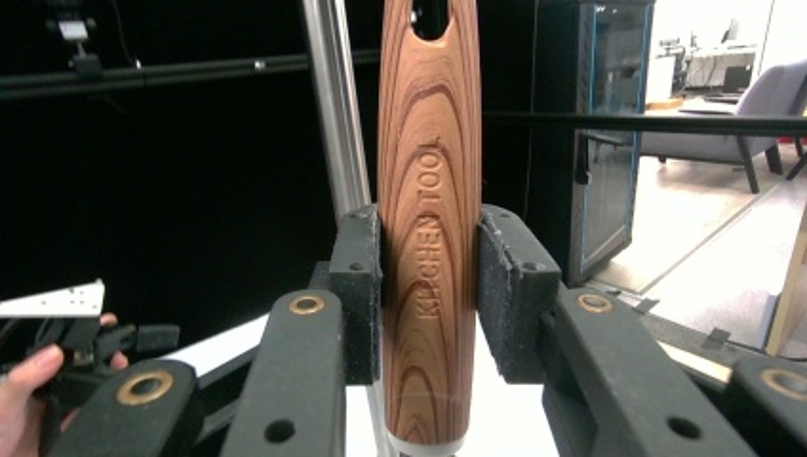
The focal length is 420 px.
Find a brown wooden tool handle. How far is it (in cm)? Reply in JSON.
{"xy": [429, 113], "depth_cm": 8.9}
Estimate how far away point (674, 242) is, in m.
2.08
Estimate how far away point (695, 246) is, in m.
2.02
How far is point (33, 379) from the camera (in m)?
0.32
